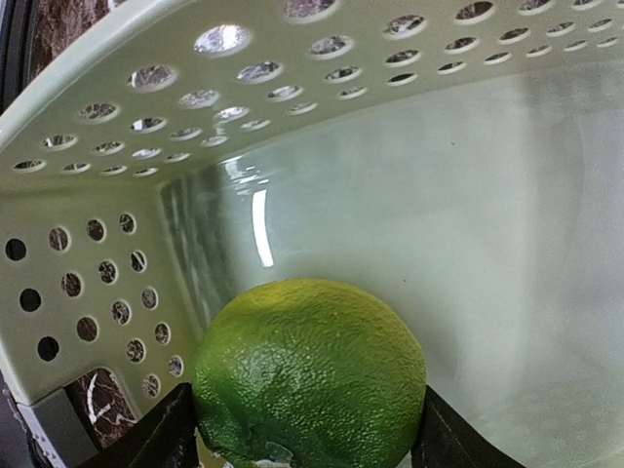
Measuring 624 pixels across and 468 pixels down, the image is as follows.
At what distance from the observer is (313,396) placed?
7.0cm

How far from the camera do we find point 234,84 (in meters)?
0.06

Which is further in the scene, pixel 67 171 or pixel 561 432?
pixel 561 432

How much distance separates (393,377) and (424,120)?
8.0cm

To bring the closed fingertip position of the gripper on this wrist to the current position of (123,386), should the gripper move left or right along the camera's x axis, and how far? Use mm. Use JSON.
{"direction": "left", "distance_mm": 60}

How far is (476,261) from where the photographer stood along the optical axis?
0.10 metres

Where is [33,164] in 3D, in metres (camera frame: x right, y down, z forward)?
(-0.067, -0.017, 0.063)

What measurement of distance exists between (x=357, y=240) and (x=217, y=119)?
2.39 inches

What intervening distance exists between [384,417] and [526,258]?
0.07 metres

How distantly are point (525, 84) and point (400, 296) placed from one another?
0.09 meters

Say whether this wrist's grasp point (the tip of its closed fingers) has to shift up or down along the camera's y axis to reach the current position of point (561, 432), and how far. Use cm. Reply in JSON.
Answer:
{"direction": "down", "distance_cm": 3.9}

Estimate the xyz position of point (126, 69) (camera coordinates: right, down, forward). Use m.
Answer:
(-0.029, -0.027, 0.045)

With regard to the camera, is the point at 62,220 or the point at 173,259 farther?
the point at 173,259

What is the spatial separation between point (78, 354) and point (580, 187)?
0.17 meters

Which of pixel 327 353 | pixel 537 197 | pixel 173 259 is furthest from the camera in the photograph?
pixel 173 259

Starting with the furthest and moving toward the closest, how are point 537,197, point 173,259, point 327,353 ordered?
point 173,259 → point 537,197 → point 327,353

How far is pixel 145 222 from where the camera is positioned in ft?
0.40

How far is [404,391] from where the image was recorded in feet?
0.24

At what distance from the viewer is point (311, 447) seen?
0.07m

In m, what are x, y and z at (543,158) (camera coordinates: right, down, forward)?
(0.083, -0.026, 0.093)

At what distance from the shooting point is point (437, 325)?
11.1cm

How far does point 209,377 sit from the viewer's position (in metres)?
0.08

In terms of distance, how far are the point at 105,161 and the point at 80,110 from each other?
0.04 m

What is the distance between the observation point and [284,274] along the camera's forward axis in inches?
4.81

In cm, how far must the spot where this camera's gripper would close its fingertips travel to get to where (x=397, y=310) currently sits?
4.6

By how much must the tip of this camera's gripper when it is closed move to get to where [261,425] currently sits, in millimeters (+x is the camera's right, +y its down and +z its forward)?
(-11, -5, -21)
